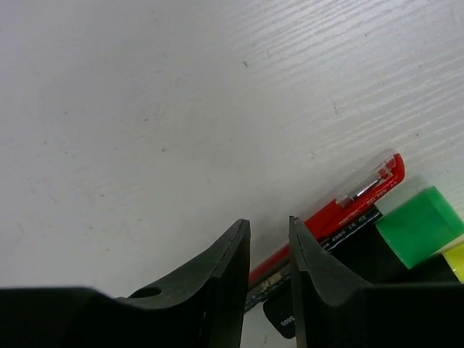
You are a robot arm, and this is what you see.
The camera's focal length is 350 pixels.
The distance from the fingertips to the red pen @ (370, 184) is 53 millimeters.
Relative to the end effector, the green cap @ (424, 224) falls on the right.
